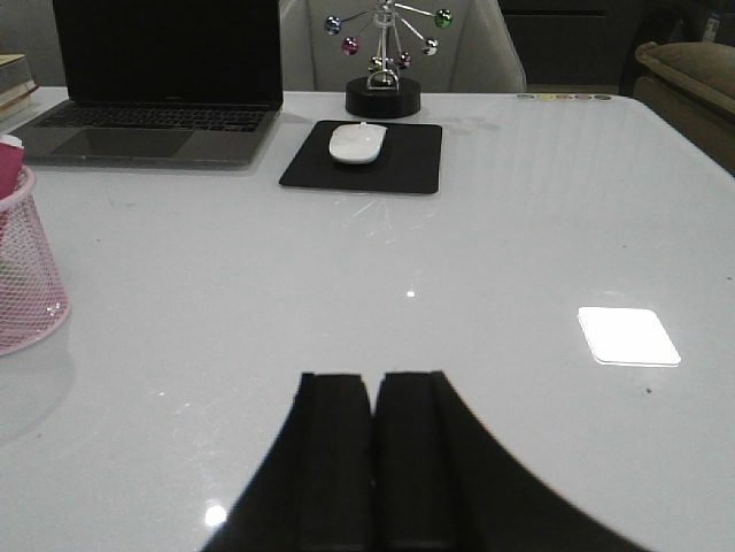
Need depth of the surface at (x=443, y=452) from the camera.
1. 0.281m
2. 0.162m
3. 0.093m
3
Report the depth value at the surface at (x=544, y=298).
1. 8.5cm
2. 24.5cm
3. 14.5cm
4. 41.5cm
4
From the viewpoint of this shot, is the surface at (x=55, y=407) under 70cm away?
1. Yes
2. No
1
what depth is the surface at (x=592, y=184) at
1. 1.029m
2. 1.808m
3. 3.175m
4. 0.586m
4
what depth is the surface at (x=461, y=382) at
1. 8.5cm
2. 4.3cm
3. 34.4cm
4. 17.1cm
3
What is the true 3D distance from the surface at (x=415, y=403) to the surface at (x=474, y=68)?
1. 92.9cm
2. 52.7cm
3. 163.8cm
1
